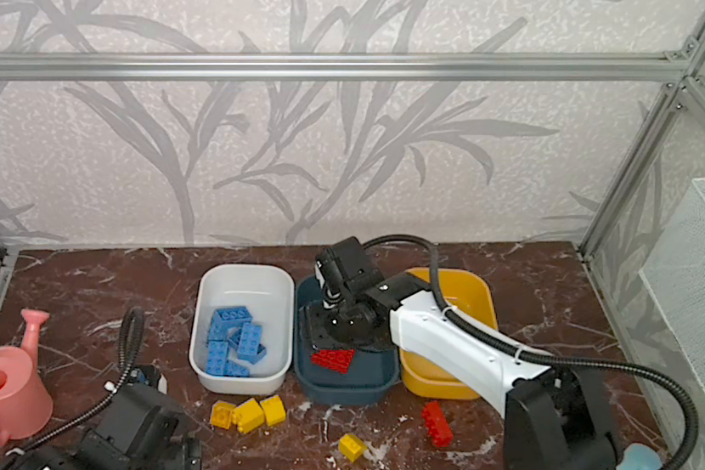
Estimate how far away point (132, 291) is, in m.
1.167
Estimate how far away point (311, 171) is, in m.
1.143
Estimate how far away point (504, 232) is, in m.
1.262
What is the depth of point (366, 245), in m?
0.888
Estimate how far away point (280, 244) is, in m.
1.270
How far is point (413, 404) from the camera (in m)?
1.008
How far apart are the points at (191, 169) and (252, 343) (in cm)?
34.6
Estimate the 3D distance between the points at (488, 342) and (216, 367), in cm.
49.5
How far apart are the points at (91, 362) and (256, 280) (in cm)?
31.7
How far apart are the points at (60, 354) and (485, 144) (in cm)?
82.7
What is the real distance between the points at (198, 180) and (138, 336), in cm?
61.9
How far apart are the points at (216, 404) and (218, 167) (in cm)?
43.1
